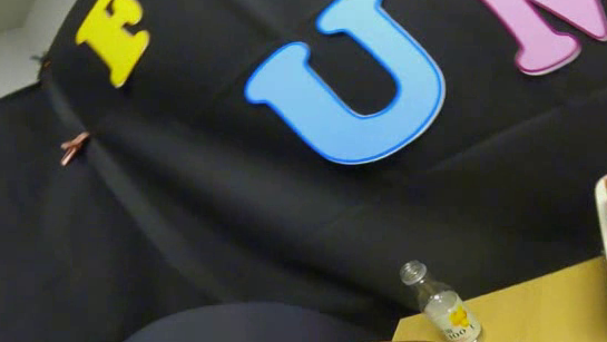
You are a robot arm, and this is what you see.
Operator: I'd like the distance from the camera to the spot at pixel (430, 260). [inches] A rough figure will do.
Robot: 25 in
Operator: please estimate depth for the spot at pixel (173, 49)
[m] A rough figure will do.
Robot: 0.68 m
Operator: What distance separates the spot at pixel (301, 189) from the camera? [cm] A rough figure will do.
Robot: 69 cm
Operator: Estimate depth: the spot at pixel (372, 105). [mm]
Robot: 588 mm
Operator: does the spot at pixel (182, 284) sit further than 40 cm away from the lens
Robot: yes
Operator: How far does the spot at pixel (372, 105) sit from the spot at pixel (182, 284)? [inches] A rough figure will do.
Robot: 26 in
